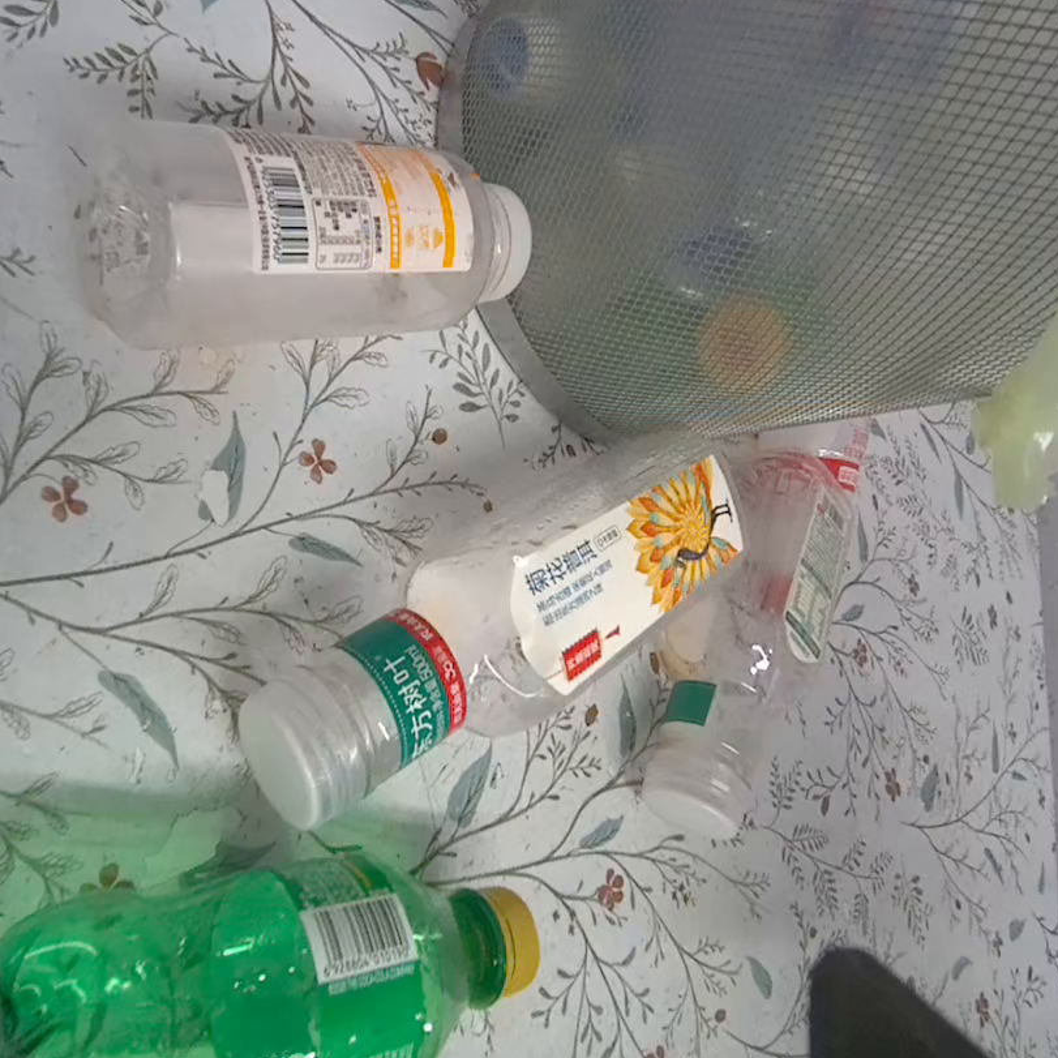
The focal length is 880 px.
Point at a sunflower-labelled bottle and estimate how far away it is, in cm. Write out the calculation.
Position in the image: (519, 613)
Edge pixels: (448, 555), (554, 713)
Span in pixels = sqrt((554 - 448)^2 + (713 - 555)^2) = 190 px
True span ≈ 5.7 cm
Distance = focal length * true span / span in pixels = 880 * 5.7 / 190 = 26.4 cm
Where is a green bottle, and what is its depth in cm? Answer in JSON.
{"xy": [223, 1015], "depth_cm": 20.2}
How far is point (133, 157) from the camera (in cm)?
22.6
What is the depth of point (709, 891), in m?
0.401
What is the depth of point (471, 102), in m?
0.348
